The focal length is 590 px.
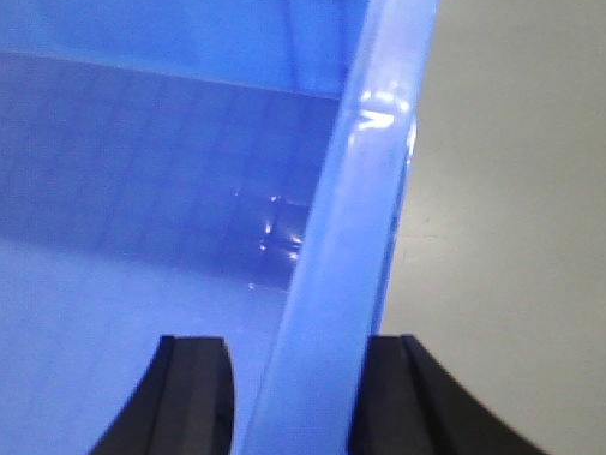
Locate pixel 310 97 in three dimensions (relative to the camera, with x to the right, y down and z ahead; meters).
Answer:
(0.004, -0.072, 0.327)

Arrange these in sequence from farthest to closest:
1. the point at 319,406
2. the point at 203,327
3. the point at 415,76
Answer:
the point at 203,327 → the point at 415,76 → the point at 319,406

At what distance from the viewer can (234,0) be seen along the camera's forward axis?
274 mm

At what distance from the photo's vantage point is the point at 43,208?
1.000 feet

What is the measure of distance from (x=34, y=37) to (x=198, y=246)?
0.542 feet

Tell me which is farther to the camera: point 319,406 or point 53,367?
point 53,367

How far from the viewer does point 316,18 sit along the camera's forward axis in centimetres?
27.1

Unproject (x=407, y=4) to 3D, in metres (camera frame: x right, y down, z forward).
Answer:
(0.031, -0.067, 0.178)

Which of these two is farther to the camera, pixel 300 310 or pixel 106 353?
pixel 106 353

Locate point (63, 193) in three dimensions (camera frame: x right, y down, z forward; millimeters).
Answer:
(-125, -18, 308)

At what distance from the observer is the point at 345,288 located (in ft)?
0.416

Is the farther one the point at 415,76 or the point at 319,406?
the point at 415,76

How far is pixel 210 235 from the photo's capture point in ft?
0.967

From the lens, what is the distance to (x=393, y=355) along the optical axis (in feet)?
0.355

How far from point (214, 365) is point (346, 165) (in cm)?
6.3

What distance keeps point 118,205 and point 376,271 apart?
0.203 metres

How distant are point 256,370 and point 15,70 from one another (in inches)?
9.18

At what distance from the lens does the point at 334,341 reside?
11.7cm

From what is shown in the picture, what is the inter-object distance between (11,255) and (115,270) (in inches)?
2.26

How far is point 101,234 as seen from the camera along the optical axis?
0.964 ft

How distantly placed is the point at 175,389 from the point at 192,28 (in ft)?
0.803

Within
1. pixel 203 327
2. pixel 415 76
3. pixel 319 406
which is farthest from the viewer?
pixel 203 327

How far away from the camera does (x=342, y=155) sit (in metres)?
0.148
